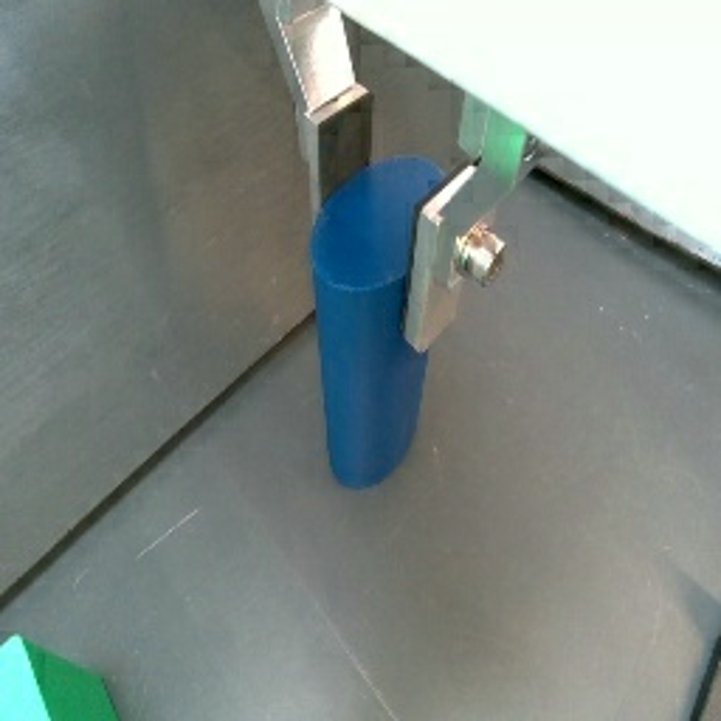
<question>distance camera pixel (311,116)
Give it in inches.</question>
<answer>5.2</answer>
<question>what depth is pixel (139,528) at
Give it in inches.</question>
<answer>7.8</answer>
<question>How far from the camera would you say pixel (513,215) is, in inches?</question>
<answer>11.4</answer>
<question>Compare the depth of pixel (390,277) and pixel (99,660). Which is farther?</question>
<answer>pixel (99,660)</answer>
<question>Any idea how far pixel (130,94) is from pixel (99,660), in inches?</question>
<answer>7.2</answer>
